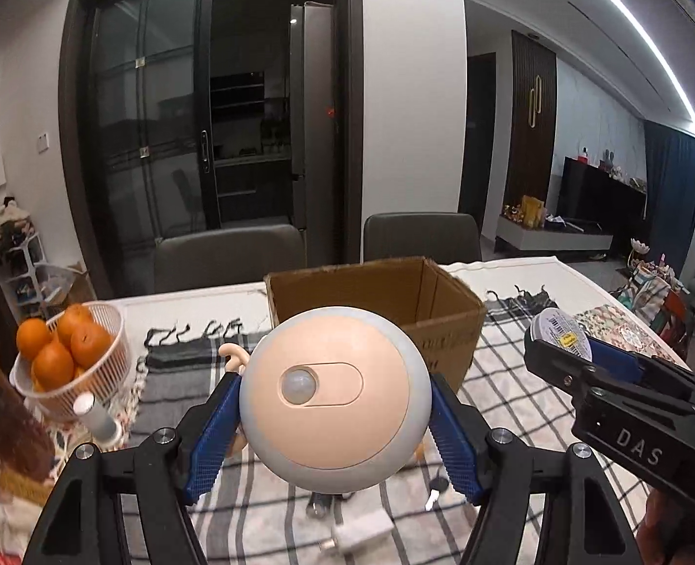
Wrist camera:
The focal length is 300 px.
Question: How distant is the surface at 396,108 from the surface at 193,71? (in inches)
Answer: Looks like 39.8 in.

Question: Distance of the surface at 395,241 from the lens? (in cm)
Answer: 78.7 cm from the camera.

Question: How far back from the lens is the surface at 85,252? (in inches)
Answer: 46.7 in.

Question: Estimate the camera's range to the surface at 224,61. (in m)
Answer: Around 2.451 m.

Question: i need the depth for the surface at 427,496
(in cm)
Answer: I'd estimate 25.9 cm.

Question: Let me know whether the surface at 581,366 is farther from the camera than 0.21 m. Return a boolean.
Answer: False

